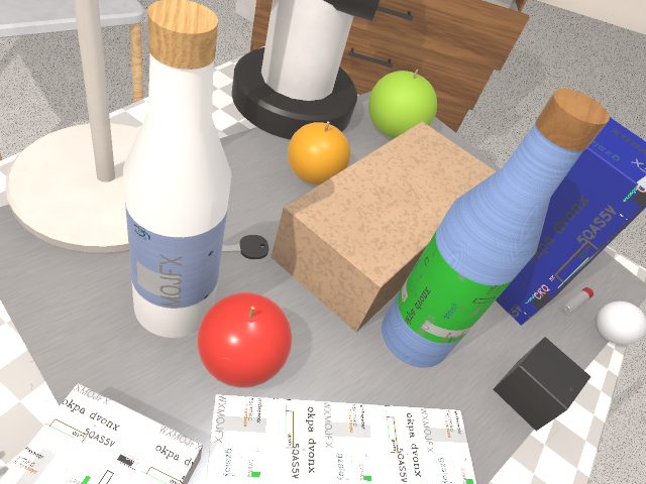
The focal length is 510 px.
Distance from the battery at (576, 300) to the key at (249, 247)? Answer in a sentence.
Going straight from the key at (249, 247) to the battery at (576, 300) covers 0.31 metres.
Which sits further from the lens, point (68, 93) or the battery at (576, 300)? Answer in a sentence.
Of the battery at (576, 300) and point (68, 93), the one sitting further away is point (68, 93).
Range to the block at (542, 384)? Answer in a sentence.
The z-distance from the camera to the block at (542, 384) is 0.37 metres.
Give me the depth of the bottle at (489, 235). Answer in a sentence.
The z-distance from the camera to the bottle at (489, 235) is 0.30 metres.
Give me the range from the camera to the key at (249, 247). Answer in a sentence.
The distance between the lens and the key at (249, 247) is 0.44 metres.
